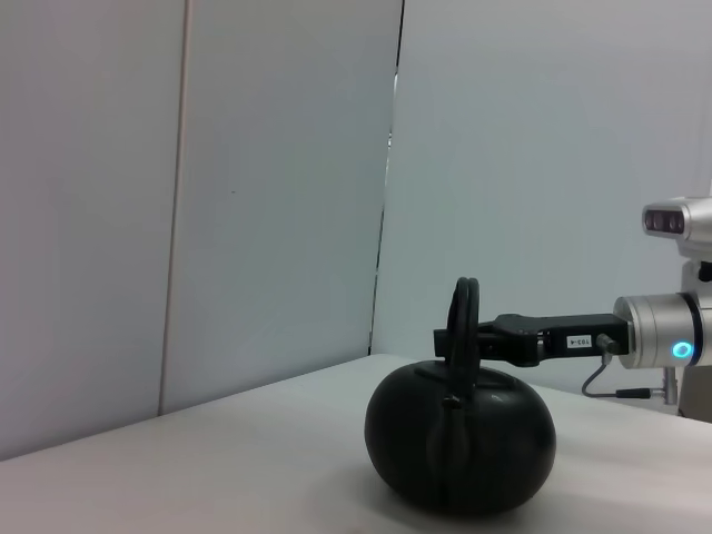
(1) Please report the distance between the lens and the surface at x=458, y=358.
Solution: 43.2 cm
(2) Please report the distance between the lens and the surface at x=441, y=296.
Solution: 91.5 cm
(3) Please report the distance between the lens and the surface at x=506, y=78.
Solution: 86.2 cm
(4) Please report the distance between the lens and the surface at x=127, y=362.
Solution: 58.1 cm
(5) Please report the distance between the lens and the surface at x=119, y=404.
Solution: 58.0 cm
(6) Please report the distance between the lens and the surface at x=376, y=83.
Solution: 88.2 cm
